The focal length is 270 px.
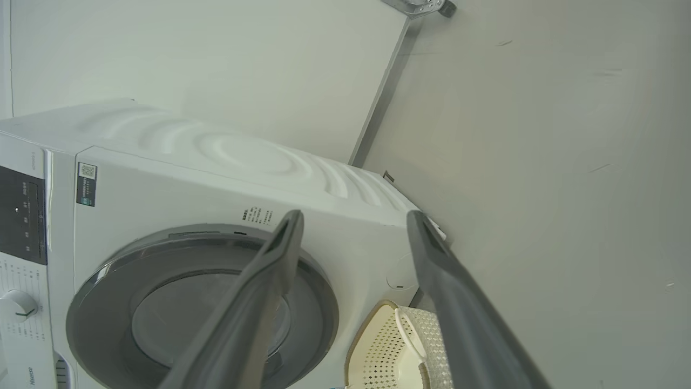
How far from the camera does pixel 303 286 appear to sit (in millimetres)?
498

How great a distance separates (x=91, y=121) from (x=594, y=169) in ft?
2.706

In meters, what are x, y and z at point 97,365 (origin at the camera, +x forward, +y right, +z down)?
(0.451, -0.440, 0.269)

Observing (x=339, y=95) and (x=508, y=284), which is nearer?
(x=508, y=284)

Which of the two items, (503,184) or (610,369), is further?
(503,184)

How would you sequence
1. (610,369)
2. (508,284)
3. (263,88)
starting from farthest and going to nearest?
(263,88)
(508,284)
(610,369)

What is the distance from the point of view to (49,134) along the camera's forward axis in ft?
1.187

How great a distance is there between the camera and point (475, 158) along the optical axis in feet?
1.903

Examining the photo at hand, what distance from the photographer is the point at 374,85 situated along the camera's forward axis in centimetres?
95.3

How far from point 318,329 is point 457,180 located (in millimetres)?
460

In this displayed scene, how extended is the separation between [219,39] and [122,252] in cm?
69.8

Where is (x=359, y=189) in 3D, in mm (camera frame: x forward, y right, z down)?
(693, 42, -67)

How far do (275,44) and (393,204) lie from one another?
2.072 ft

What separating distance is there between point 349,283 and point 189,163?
374 millimetres

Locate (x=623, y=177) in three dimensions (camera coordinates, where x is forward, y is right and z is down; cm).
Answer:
(33.4, 37.4, -5.0)

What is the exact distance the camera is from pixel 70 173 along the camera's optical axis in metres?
0.346

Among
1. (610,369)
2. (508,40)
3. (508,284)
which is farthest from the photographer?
(508,40)

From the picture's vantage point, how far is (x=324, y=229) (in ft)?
1.588

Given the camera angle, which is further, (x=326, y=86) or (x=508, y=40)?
(x=326, y=86)

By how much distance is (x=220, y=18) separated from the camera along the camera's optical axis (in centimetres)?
75.9

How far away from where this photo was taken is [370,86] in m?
0.951

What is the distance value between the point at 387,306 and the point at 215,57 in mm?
863

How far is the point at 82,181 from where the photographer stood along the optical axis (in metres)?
0.354
